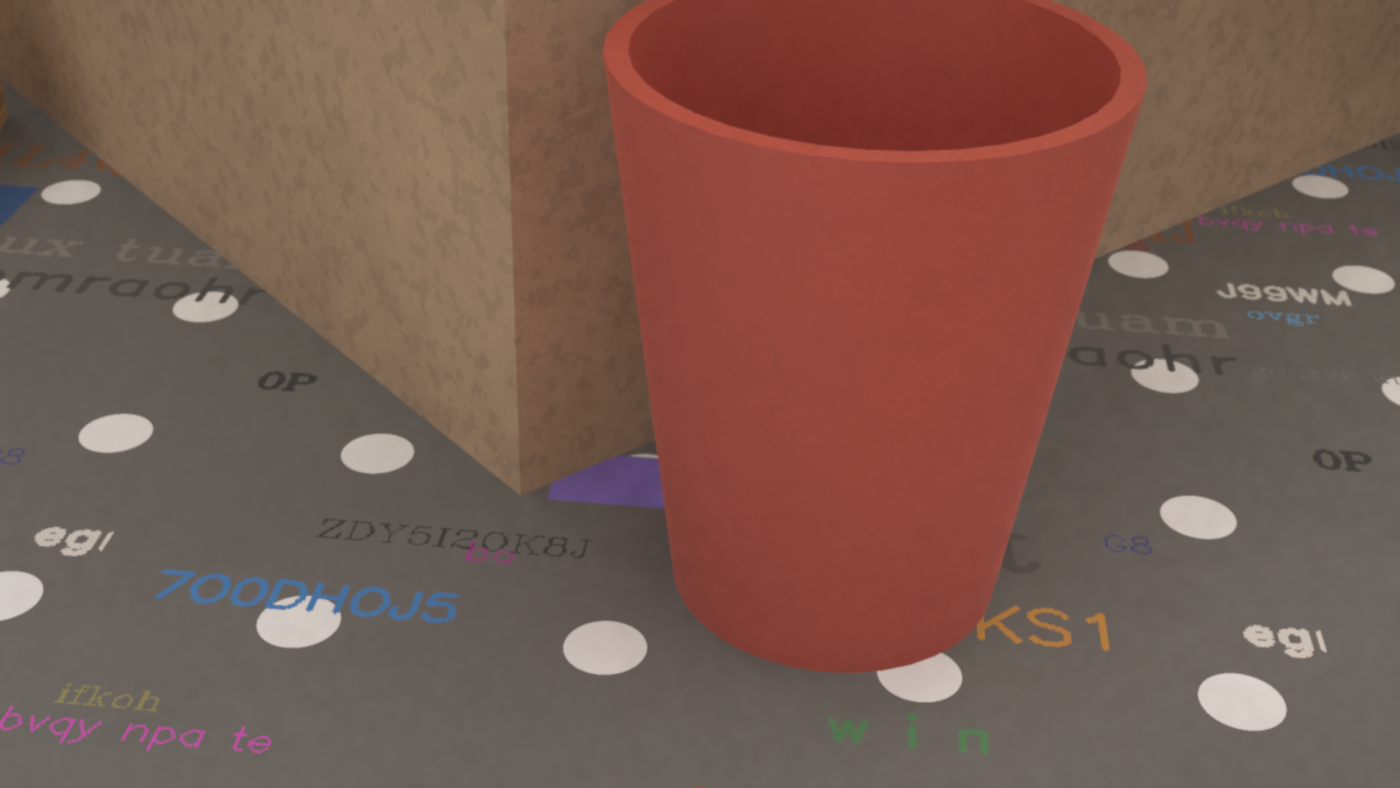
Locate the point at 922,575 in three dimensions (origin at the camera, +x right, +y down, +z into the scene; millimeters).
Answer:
(29, 23, 231)

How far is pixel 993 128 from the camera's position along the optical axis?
0.244 m

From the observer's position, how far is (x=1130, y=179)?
343 mm

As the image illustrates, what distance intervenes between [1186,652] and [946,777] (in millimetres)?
44

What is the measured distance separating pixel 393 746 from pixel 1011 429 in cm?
8.7

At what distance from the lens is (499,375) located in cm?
26.6

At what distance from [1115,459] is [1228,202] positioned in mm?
107

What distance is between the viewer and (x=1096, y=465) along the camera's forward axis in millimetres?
284

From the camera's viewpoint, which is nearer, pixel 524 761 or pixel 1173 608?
pixel 524 761

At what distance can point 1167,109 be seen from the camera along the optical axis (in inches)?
13.43

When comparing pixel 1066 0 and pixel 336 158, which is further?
pixel 1066 0

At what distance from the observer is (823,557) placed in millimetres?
227

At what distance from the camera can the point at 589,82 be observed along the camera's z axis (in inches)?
9.74

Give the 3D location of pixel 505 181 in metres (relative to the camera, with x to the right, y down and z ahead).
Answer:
(-0.027, -0.029, 0.247)

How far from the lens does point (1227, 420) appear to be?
297 mm

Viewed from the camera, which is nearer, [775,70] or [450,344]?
[775,70]

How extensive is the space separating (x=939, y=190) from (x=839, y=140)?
6.2 cm
